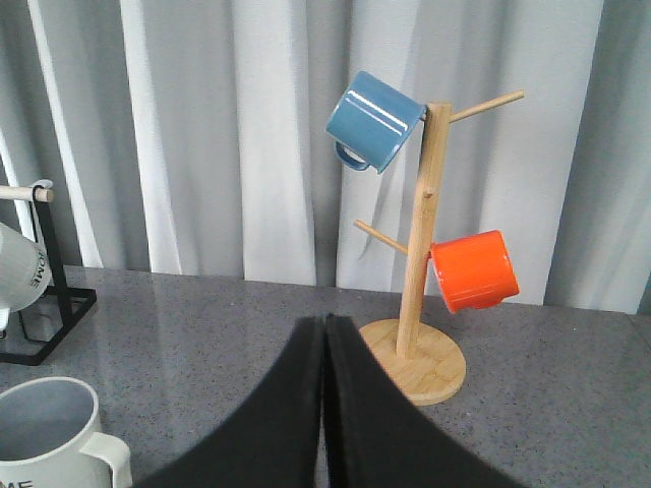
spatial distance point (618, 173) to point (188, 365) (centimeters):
53.6
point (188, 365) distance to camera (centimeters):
55.1
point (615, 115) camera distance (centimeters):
56.5
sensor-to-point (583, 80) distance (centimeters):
52.8
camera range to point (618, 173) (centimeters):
58.6
